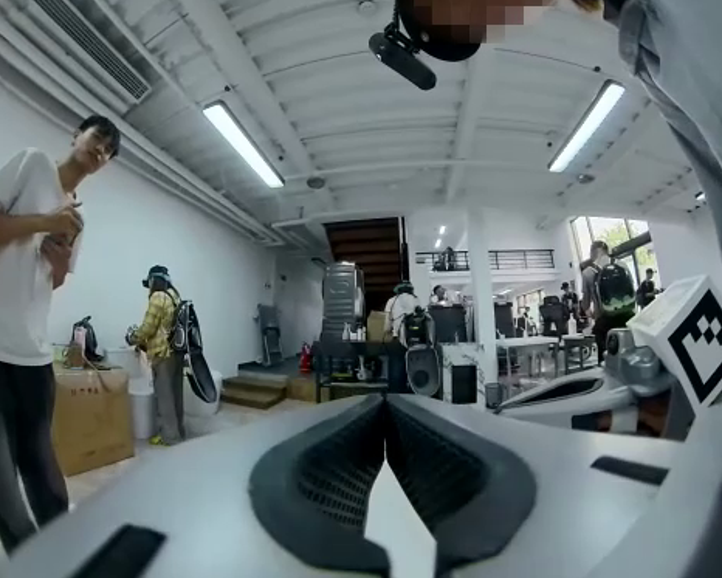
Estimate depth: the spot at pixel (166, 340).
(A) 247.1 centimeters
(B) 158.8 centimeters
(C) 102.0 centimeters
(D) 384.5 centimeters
B
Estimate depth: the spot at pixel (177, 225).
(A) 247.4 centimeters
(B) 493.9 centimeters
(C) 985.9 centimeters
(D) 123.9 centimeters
A
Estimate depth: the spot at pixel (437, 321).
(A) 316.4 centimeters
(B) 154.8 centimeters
A
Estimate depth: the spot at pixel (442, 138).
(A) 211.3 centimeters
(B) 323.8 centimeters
A
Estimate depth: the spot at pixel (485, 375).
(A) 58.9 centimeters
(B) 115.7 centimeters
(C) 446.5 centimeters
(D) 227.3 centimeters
D
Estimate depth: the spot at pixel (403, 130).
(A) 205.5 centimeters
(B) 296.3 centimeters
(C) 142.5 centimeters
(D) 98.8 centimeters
A
